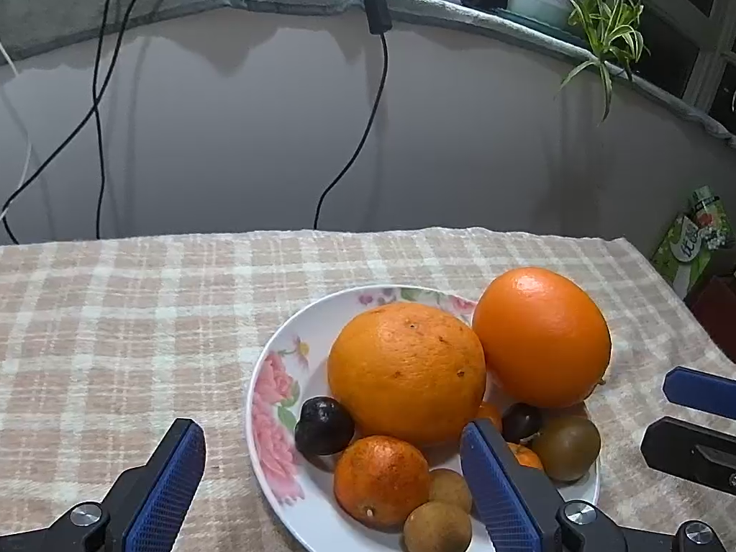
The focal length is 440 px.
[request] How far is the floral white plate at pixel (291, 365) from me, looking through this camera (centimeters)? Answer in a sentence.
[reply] Along the camera's viewing axis, the floral white plate at pixel (291, 365) is 21.6cm out.
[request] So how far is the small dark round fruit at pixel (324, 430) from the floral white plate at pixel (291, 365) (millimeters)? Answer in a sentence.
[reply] The segment joining the small dark round fruit at pixel (324, 430) and the floral white plate at pixel (291, 365) has a length of 45mm.
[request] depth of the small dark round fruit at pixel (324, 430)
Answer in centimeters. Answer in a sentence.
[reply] The depth of the small dark round fruit at pixel (324, 430) is 18.1cm.
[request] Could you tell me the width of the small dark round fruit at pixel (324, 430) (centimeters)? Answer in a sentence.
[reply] To fit around the small dark round fruit at pixel (324, 430), the fingers should spread 2.5cm.
